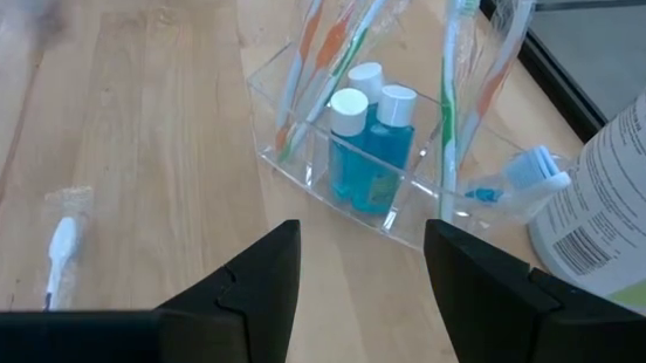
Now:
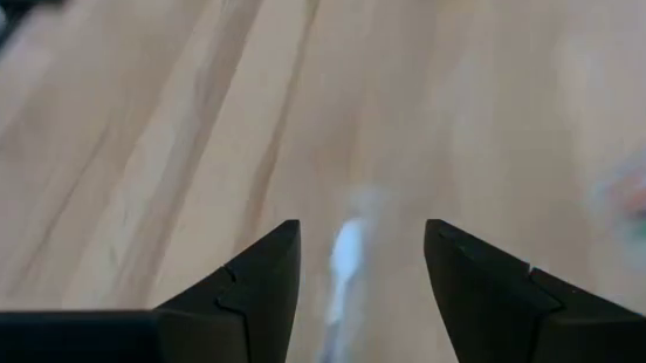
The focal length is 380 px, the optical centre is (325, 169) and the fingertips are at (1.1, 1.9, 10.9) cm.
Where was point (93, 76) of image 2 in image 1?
out of view
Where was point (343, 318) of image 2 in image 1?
[57, 289]
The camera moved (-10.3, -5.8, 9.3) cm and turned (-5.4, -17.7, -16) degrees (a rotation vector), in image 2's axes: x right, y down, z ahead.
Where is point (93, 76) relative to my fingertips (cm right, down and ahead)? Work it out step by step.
Match in image 1: out of view, so can't triangulate
Depth ≈ 27.8 cm
Right of the camera ≈ -17.2 cm
Down from the camera ≈ -6.9 cm
From the fingertips = (right, down, depth) − fingertips = (-17.2, -6.9, 27.8) − (1.1, 1.9, 10.9) = (-18.3, -8.8, 16.9) cm
Would closing now pinch that exact spot? no
